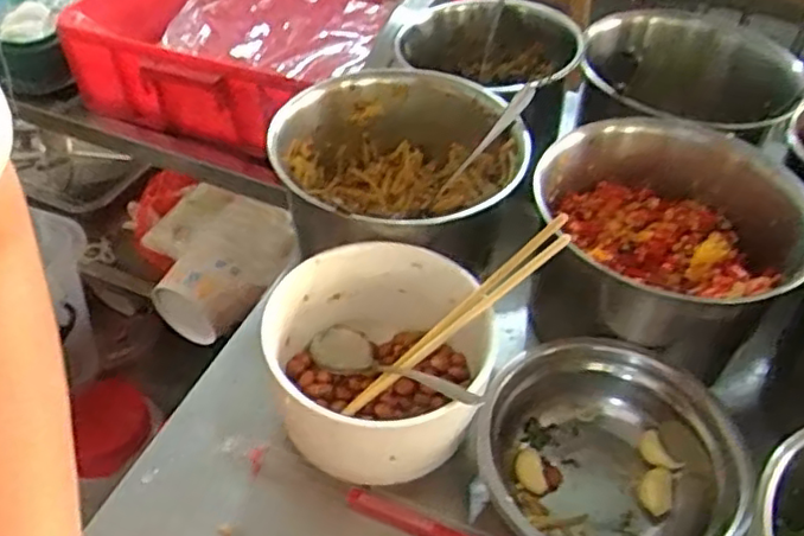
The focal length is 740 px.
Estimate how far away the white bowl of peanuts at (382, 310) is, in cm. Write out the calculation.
Edge pixels: (378, 242), (378, 486)
Actual span ≈ 15.0 cm
Span in the image = 486 − 242 = 244 px
Distance = focal length × actual span ÷ span in the image = 740 × 15.0 ÷ 244 = 45.5 cm
